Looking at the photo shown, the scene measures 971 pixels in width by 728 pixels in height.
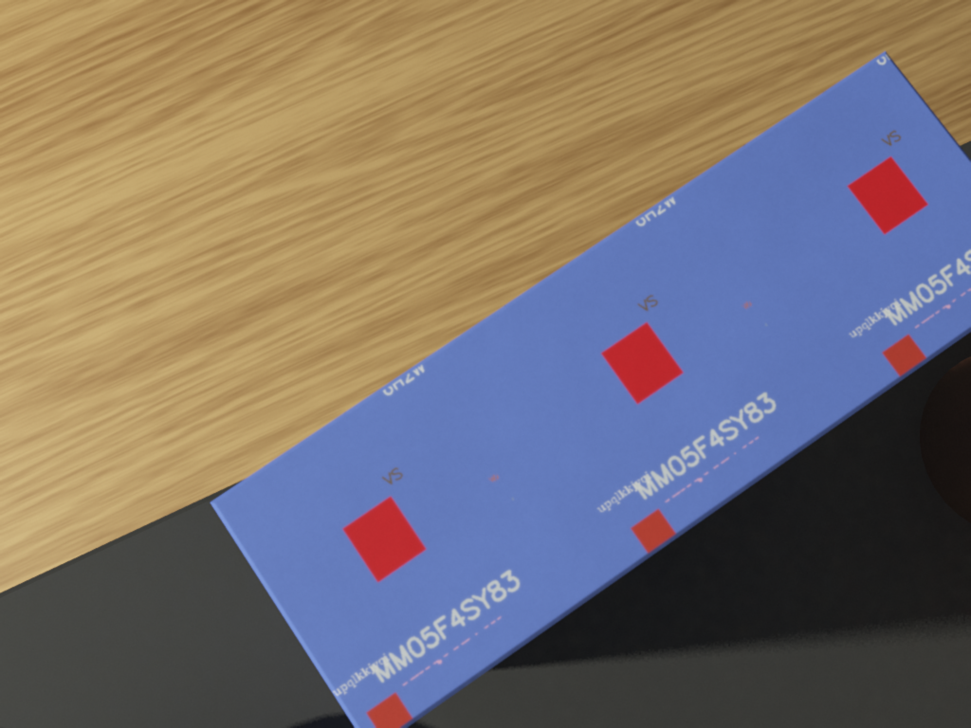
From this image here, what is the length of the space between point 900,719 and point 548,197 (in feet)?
3.153

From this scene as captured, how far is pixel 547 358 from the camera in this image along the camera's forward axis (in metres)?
0.237

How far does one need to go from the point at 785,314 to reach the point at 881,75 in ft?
0.171

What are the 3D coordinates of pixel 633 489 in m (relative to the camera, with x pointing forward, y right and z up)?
(0.233, 0.027, -0.023)

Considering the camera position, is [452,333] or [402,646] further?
[452,333]

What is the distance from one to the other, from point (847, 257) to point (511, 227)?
109.6cm

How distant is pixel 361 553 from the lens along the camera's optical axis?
231 mm

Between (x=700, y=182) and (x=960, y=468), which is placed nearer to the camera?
(x=700, y=182)

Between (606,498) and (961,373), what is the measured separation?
23.0 cm

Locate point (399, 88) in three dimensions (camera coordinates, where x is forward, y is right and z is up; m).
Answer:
(1.356, -0.092, 0.296)

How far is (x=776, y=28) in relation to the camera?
1.368 metres

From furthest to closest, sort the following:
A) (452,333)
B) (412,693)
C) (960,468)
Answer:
1. (452,333)
2. (960,468)
3. (412,693)

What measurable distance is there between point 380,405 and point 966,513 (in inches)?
10.54

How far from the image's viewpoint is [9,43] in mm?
1365

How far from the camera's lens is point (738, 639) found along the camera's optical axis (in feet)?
1.402

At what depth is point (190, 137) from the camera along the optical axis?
134.6 cm

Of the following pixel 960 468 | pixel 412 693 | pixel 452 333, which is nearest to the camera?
pixel 412 693

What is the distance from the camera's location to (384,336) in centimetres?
130.8

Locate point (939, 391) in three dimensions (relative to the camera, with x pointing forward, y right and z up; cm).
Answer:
(43.2, 15.5, -0.9)

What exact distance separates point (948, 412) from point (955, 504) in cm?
3.7

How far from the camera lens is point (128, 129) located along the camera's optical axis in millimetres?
1348

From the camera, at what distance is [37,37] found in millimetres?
1366
